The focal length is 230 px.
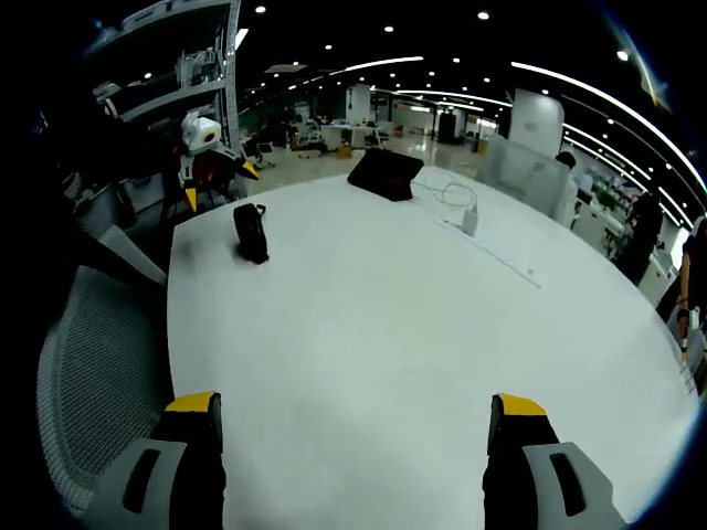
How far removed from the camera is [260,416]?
19.4 cm

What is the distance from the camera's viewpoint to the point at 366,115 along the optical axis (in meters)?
4.41

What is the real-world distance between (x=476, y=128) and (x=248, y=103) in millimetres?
5415

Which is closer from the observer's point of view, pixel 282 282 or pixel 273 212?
pixel 282 282

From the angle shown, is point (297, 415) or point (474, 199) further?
point (474, 199)

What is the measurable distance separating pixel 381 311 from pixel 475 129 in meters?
6.08

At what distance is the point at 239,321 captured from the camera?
287 mm

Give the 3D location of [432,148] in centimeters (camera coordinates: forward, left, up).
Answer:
(422.6, -164.6, 285.4)

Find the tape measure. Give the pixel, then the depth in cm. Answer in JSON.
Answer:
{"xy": [251, 232], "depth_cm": 37.1}

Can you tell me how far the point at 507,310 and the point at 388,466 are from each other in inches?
11.09

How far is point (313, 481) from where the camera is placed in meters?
0.15

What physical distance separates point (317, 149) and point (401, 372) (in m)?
4.78

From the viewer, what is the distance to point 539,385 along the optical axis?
0.21 metres

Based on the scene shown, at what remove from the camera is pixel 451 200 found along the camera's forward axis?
638 mm

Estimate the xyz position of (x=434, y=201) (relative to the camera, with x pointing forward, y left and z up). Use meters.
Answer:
(0.613, -0.226, 0.230)

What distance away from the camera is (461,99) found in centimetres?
396.6

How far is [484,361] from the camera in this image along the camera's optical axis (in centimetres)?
24.6

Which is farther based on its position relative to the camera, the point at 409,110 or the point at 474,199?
the point at 409,110
